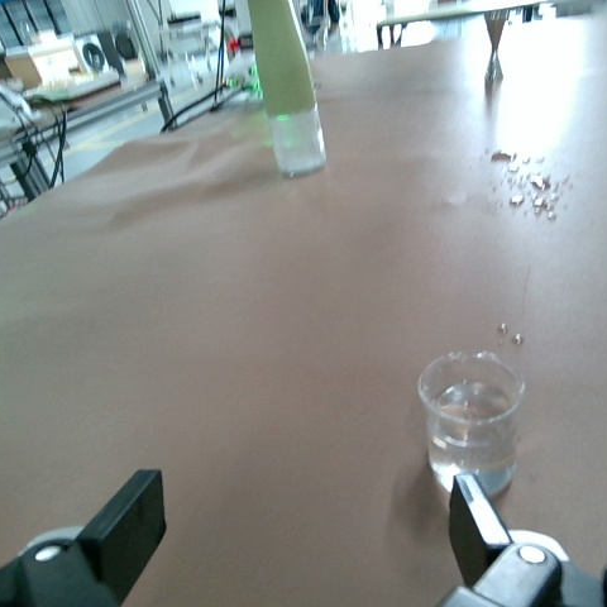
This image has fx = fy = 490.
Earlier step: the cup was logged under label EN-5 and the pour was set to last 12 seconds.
How far does the tumbler at [471, 423] sit to either side of the jaws? In inches, please. -> Right: 2.8 inches.
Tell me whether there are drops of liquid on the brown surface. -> Yes, there are clear drops scattered on the brown surface.
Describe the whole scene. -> A large brown-covered table fills most of the view, with a small clear cup of liquid near the gripper's right jaw and some spilled drops beyond it. Farther back stands a tall object with a green upper part and a clear base. The background shows a bright workspace with cables, tables and equipment.
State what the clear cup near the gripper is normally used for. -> Holding drinks or other liquids
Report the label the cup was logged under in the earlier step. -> The cup was logged under label EN-5.
